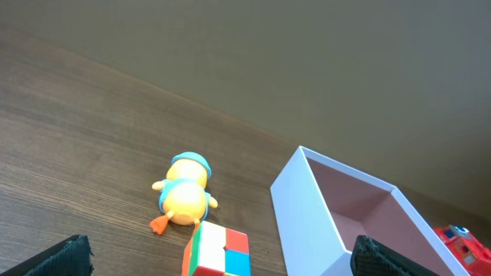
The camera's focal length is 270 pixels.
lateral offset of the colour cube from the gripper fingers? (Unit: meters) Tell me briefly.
Estimate: 0.004 m left.

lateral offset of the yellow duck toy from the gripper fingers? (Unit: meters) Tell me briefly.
Estimate: 0.040 m left.

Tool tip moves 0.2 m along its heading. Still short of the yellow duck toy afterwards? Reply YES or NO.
NO

